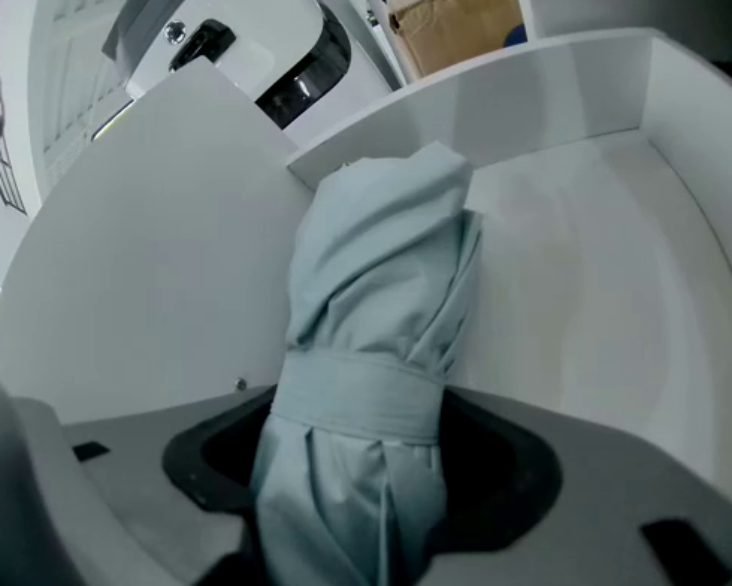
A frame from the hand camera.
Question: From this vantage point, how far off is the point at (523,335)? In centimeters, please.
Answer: Roughly 11cm.

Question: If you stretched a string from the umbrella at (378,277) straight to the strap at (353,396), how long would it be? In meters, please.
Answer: 0.04m

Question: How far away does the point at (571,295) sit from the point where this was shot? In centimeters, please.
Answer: It's 10cm away.

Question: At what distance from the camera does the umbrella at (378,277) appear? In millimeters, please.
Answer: It's about 70mm away.

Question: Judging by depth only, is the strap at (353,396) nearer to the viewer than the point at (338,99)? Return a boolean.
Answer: true

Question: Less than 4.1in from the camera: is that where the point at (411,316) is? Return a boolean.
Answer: true

